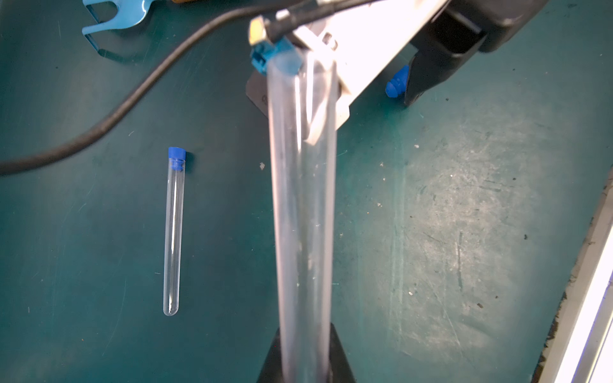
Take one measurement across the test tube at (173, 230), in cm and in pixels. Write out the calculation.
Physical size ≈ 16.1 cm
Edge pixels: (170, 315), (177, 147)
Apparent size = √((177 - 170)² + (315 - 147)²) = 168 px
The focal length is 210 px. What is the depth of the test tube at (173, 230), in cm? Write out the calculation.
Distance from the camera = focal length × physical size / apparent size = 210 × 16.1 / 168 = 20.1 cm
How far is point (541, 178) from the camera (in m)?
0.164
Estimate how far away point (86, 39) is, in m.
0.254
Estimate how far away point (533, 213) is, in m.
0.164
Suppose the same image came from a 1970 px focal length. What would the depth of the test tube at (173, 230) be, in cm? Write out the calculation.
Distance from the camera = focal length × physical size / apparent size = 1970 × 16.1 / 168 = 188.8 cm
